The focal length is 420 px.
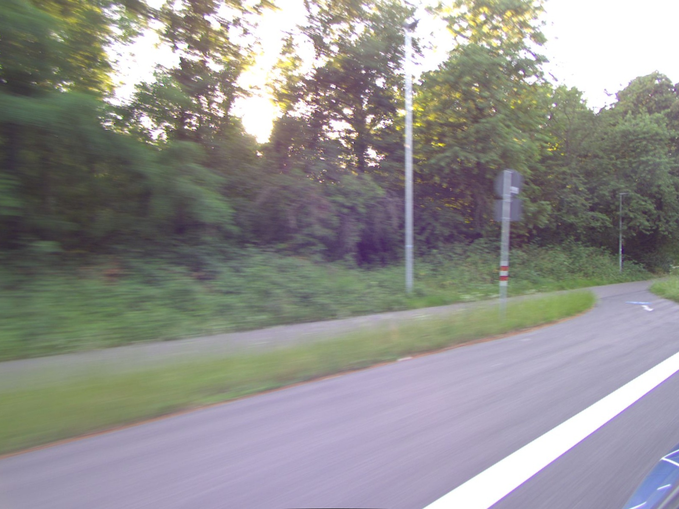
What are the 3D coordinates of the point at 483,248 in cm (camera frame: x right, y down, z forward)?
(679, -29, 1986)

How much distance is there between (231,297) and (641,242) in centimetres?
3745

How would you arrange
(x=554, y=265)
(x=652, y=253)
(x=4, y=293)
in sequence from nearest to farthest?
(x=4, y=293)
(x=554, y=265)
(x=652, y=253)

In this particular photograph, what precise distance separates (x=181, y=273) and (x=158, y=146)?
2.97 meters

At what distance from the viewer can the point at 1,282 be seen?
7.90 meters

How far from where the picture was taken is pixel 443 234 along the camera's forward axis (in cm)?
2004

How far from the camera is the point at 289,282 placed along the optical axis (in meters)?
11.3

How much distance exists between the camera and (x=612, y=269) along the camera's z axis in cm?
2425

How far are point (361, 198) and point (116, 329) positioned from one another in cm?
942

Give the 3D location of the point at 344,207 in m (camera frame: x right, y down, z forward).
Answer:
(0.19, -1.64, 15.13)

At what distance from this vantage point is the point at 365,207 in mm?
15747

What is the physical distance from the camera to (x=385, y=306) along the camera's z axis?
11.7 metres

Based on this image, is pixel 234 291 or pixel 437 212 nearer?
pixel 234 291

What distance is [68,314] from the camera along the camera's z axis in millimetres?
7418

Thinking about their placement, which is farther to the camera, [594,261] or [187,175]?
[594,261]

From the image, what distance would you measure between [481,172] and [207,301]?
15624mm

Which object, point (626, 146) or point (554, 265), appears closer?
point (554, 265)

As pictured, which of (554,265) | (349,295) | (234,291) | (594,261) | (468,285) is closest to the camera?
(234,291)

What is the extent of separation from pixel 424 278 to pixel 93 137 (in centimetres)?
1025

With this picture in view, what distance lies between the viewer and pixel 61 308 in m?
7.65

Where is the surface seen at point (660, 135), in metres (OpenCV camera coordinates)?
(20.77, -7.41, 27.31)

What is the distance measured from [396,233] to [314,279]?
25.2 feet

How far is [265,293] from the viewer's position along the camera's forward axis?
10.2m
